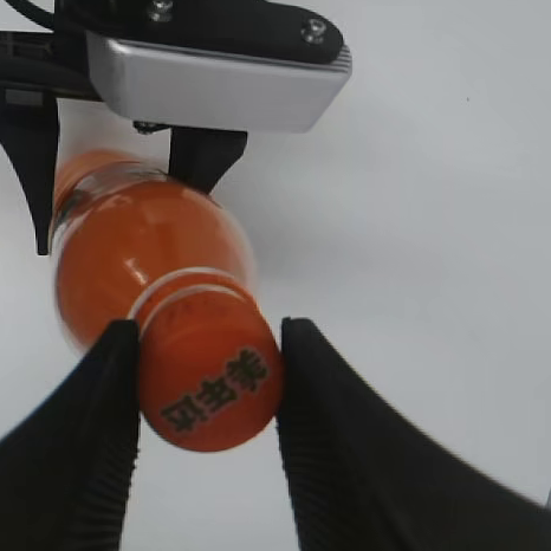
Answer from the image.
closer: the bottle or the orange cap at pixel (211, 367) ... the orange cap
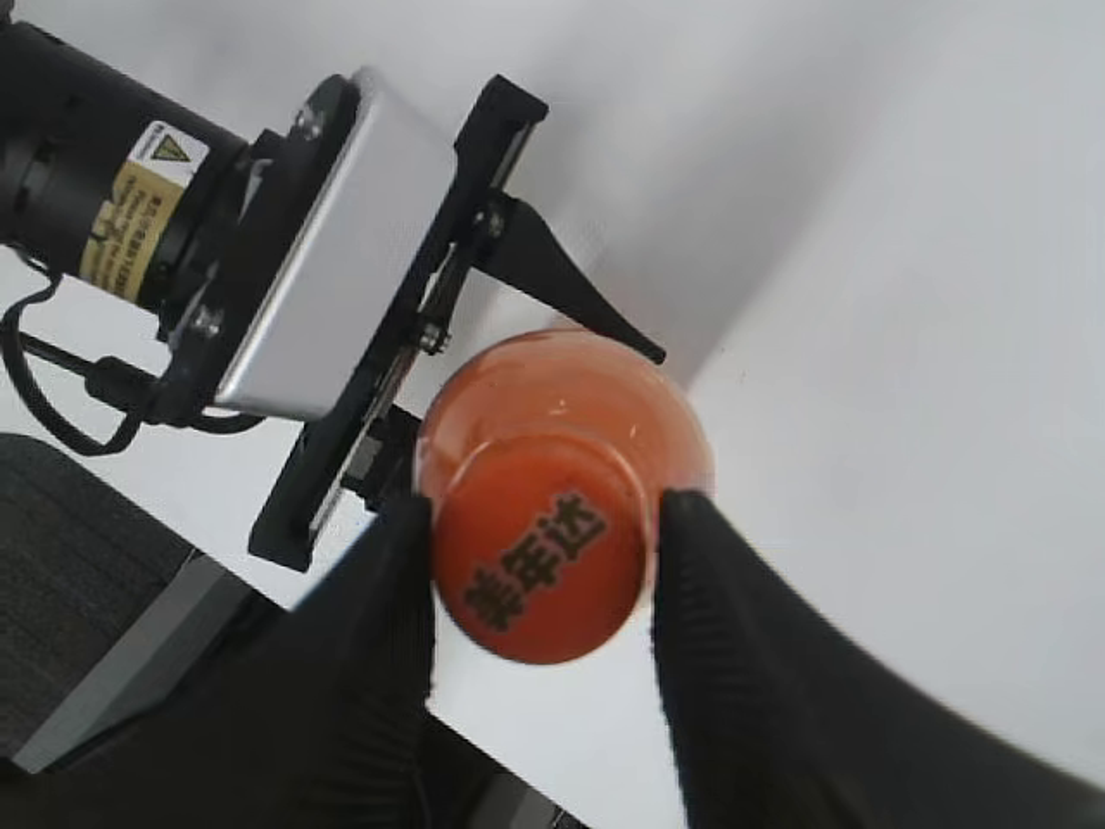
closer: the bottle or the label at pixel (156, 177) ... the bottle
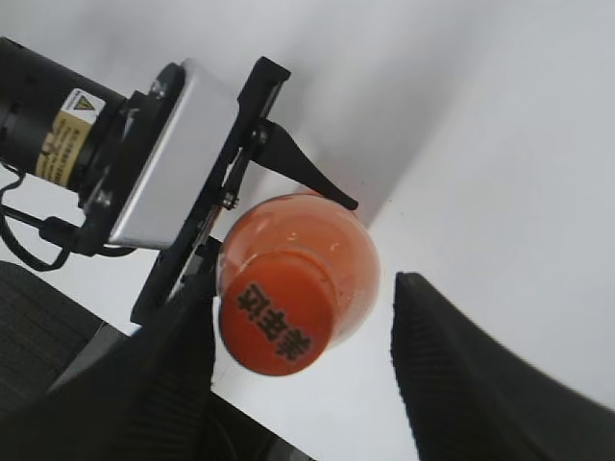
closer: the label at pixel (82, 108) or the orange cap ... the orange cap
